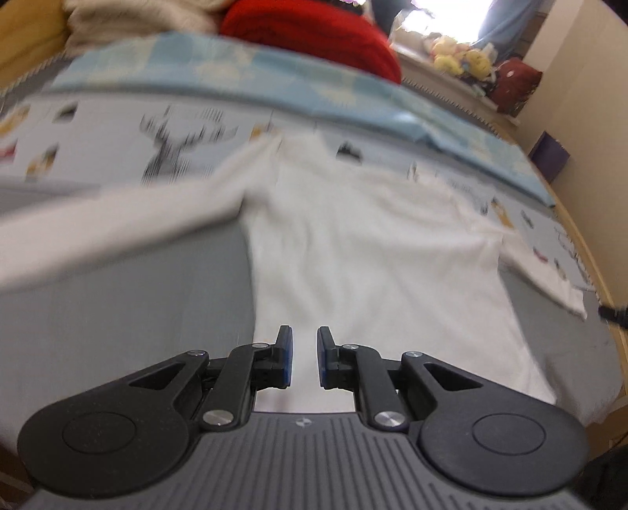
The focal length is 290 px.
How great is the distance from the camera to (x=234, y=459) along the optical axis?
0.047 metres

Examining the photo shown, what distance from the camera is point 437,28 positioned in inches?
54.27

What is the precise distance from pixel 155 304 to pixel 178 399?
0.243 metres

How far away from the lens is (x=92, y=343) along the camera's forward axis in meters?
0.226

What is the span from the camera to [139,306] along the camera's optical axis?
26.7 centimetres

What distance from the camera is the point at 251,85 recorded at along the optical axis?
0.610m

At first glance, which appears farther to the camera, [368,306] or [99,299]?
[368,306]

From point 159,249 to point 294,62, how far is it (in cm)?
66.7

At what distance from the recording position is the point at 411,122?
70.7 centimetres

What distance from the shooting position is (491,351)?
1.165 ft

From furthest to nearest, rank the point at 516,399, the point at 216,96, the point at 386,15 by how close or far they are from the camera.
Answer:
the point at 386,15, the point at 216,96, the point at 516,399

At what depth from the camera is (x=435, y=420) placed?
56mm

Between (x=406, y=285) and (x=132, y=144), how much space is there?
0.487 m

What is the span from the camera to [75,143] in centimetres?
37.3

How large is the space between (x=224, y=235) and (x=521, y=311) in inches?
20.54

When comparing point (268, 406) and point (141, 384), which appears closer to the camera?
point (141, 384)

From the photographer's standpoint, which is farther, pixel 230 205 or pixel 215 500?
pixel 230 205

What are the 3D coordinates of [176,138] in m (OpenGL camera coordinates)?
(-0.228, 0.217, -0.446)

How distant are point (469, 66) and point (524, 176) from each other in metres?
0.739

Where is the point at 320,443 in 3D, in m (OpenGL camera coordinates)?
(0.003, -0.037, -0.053)

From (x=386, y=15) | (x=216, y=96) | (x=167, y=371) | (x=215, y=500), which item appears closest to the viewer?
(x=215, y=500)

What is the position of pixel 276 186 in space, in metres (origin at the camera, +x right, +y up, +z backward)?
(-0.046, 0.116, -0.437)

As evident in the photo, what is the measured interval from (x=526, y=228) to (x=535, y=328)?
0.371 m
